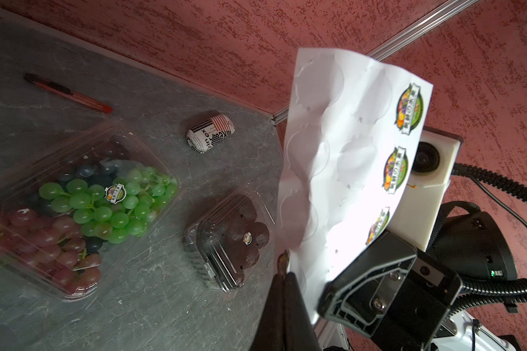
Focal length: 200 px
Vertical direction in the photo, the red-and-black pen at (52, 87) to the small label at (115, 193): down.
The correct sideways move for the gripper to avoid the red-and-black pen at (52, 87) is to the right.
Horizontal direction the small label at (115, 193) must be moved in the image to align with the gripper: right.
